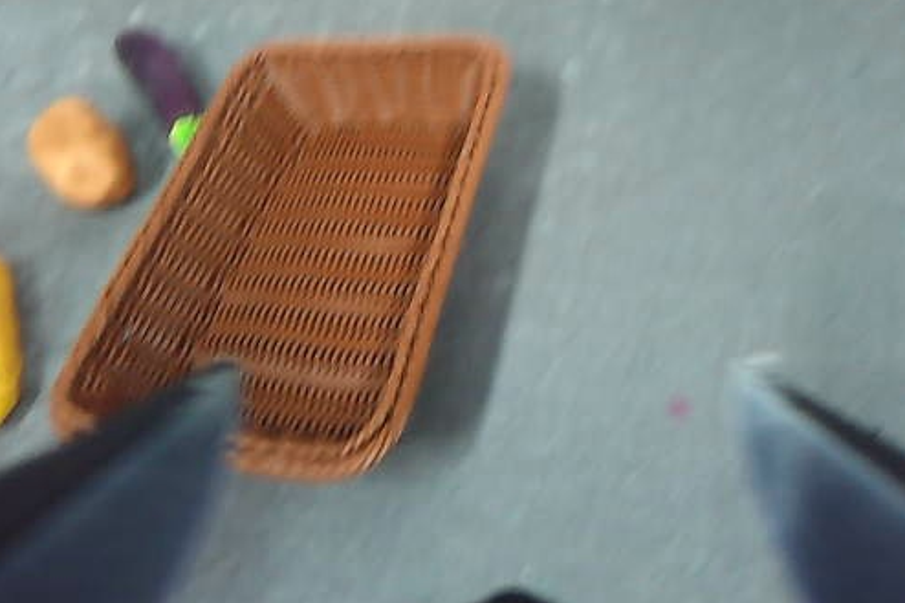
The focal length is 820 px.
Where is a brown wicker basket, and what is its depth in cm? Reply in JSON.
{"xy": [292, 253], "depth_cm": 51.6}
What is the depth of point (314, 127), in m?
0.581
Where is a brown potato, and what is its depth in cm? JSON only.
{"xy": [79, 153], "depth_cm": 54.2}
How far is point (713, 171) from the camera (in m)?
0.494
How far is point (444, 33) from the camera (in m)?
0.621
